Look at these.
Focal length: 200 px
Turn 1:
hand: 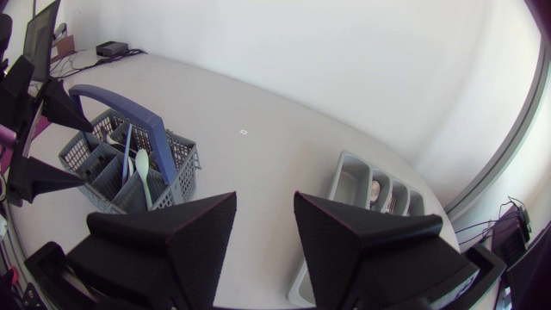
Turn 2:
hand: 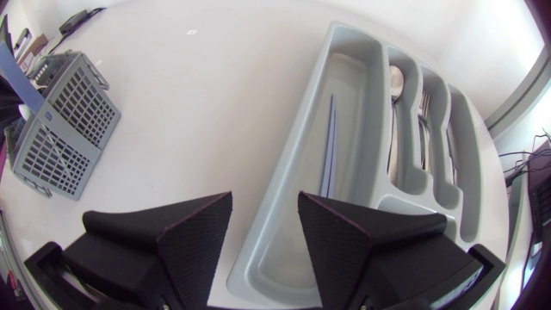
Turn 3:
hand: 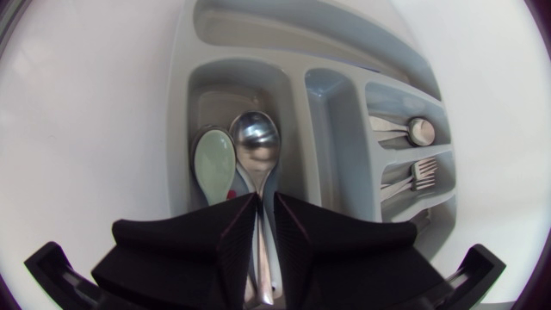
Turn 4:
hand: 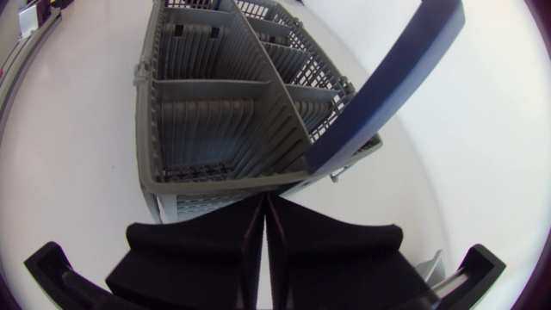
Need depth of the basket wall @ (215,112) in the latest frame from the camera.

Its depth is about 12.7 centimetres.

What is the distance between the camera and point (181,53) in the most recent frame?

It's 18.2 centimetres away.

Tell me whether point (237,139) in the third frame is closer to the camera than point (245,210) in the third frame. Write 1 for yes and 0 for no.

0

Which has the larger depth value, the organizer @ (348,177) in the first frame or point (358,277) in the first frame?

I think the organizer @ (348,177) in the first frame.

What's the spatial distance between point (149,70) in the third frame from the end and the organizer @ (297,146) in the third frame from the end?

Looks like 27.2 centimetres.

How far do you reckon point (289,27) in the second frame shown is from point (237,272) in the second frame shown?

Approximately 38.7 centimetres.

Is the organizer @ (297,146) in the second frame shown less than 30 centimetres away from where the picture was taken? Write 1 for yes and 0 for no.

1

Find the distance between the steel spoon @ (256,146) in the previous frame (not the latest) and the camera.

11.0 centimetres, roughly.

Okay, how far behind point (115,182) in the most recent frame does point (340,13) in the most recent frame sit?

Point (340,13) in the most recent frame sits 46.2 centimetres further back.

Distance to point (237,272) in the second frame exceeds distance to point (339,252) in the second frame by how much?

Approximately 5.1 centimetres.

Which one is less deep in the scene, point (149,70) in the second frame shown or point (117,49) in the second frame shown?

It looks like point (149,70) in the second frame shown is nearer.

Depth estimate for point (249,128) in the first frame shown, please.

Its depth is about 52.6 centimetres.

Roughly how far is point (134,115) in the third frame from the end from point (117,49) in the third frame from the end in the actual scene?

Around 24.6 centimetres.

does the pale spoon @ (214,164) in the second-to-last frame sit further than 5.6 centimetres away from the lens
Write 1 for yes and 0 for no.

1

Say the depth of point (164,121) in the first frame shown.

About 47.2 centimetres.

